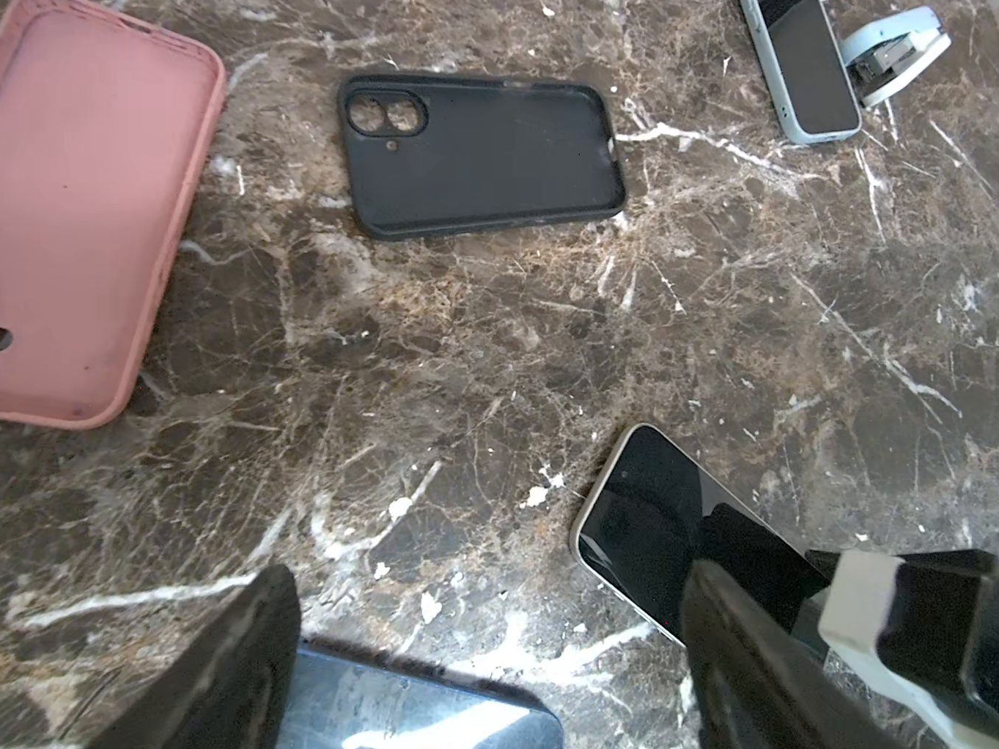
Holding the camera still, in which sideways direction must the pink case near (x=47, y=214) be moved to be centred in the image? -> Right
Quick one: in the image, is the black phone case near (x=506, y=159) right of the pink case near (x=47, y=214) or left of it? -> Right
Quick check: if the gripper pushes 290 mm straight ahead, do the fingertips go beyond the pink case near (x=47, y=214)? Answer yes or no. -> Yes
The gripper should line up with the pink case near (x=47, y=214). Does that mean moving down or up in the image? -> Up
